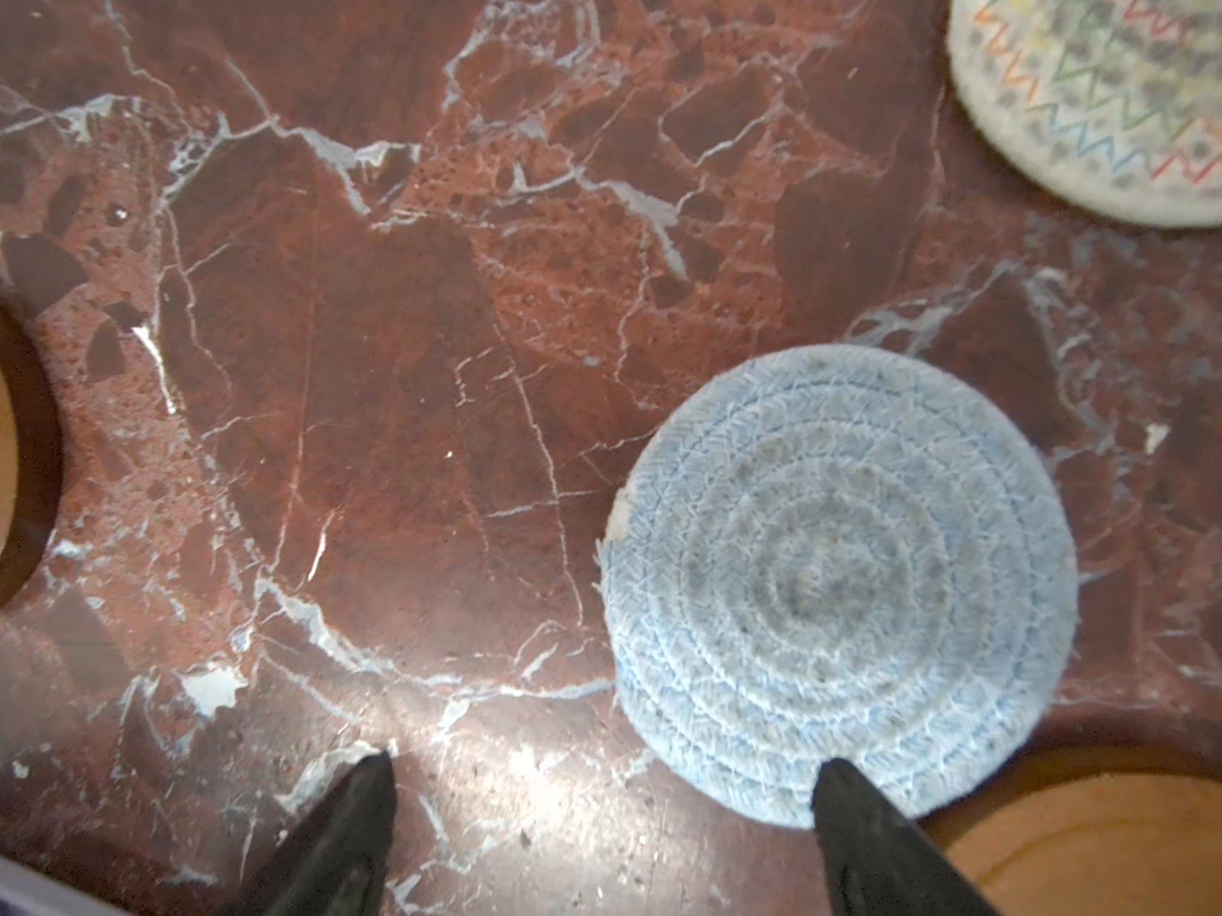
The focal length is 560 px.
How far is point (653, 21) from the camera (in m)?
0.14
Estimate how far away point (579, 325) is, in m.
0.14
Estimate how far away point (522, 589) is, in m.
0.15
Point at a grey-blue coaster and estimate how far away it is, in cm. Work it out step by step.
Location: (840, 585)
Edges: (606, 608), (1075, 558)
Size in the image = √((1075 - 606)² + (608 - 558)²) = 472 px
Actual size ≈ 10.5 cm
Distance = focal length · actual size / size in the image = 560 · 10.5 / 472 = 12.5 cm
